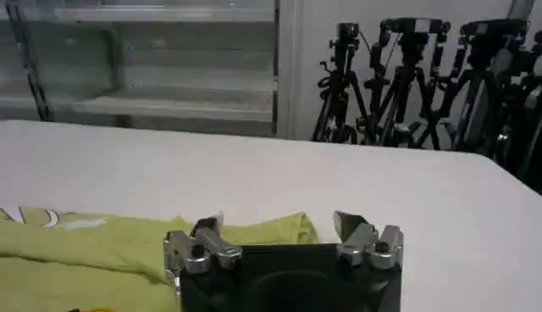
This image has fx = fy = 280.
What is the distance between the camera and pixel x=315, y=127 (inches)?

~56.3in.

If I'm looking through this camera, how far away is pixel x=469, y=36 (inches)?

~45.6in.

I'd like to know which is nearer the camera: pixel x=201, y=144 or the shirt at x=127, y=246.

The shirt at x=127, y=246.

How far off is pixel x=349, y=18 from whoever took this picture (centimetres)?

~142.2cm.

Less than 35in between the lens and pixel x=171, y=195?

Yes.

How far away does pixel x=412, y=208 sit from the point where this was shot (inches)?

~15.8in.

